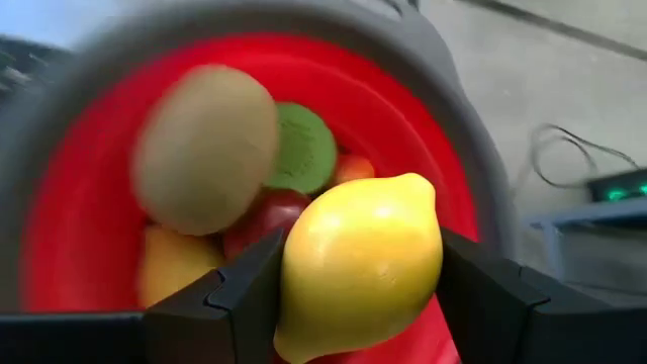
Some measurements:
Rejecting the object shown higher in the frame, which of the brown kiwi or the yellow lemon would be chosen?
The yellow lemon.
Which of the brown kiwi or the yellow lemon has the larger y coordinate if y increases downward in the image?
The yellow lemon.
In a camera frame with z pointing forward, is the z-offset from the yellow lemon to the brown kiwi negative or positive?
Positive.
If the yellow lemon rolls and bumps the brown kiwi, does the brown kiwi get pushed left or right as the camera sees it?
Left.
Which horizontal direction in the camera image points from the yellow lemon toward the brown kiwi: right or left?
Left.
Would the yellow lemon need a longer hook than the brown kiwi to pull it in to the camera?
No.
